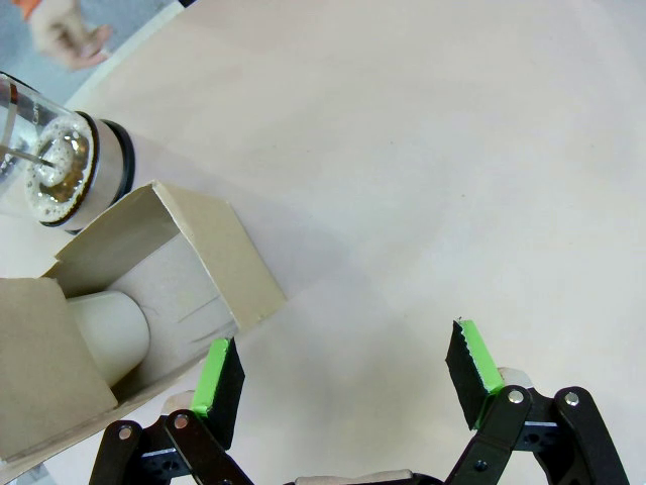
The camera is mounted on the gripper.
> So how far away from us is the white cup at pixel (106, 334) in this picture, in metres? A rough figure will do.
0.20m
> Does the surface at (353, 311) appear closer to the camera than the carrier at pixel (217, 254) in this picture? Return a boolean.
False
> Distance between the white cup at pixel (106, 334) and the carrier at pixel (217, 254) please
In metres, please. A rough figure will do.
0.10m
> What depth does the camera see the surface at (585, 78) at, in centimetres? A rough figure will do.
22cm
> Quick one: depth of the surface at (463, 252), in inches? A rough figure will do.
9in
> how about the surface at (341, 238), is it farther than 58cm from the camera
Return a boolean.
False
